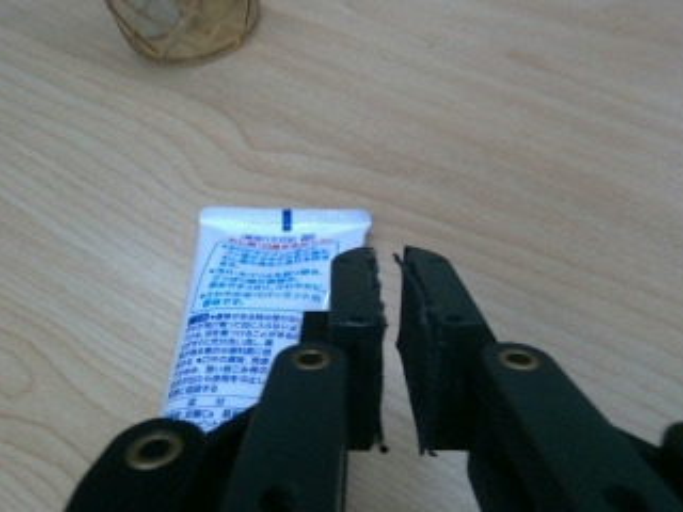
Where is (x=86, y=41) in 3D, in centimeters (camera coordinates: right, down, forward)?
(-13.5, -11.4, 24.5)

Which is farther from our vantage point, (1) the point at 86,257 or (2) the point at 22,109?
(2) the point at 22,109

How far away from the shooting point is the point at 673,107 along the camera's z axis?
7.44 inches

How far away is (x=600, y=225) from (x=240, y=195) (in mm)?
133

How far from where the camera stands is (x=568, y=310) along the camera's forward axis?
0.147 meters

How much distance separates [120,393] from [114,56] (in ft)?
0.585

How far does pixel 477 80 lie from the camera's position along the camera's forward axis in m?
0.207

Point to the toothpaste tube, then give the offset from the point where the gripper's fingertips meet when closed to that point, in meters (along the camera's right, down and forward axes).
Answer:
[252, 308], offset (-0.035, 0.008, 0.020)

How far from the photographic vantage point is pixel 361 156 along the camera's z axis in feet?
0.616

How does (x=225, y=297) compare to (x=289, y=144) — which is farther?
(x=289, y=144)

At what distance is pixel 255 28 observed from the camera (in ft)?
0.788

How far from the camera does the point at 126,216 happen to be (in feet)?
0.594

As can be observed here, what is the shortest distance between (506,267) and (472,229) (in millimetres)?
19

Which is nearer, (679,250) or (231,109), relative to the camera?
(679,250)

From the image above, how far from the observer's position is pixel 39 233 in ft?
0.590

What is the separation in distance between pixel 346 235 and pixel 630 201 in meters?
0.105

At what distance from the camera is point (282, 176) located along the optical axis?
0.185 metres

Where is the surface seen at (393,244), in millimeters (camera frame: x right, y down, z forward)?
(19, -4, 165)
